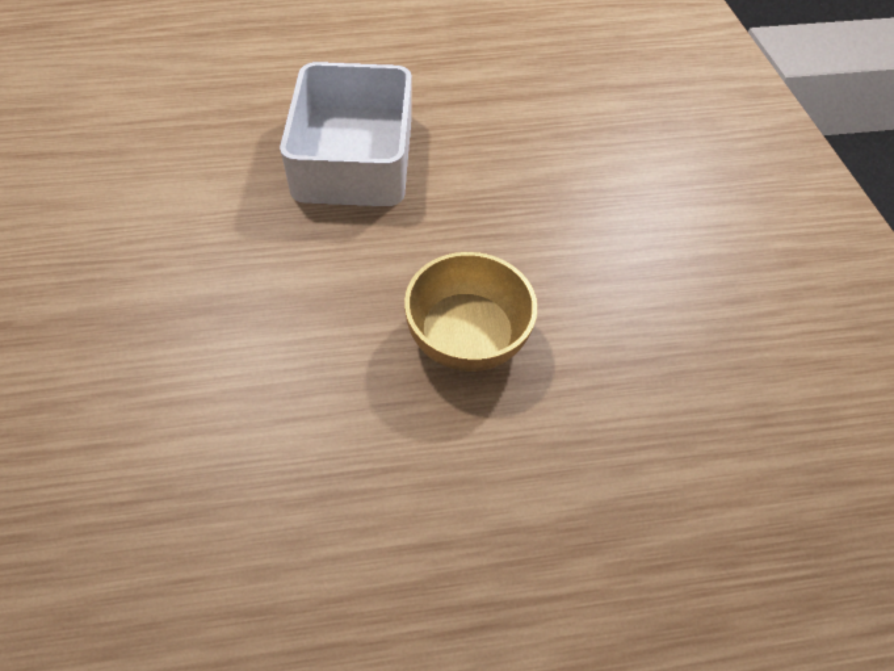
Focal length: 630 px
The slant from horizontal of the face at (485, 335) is 0°.
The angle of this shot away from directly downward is 33°.
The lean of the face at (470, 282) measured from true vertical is 30°.
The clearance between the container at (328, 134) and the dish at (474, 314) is 75mm.
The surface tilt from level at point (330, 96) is 90°.
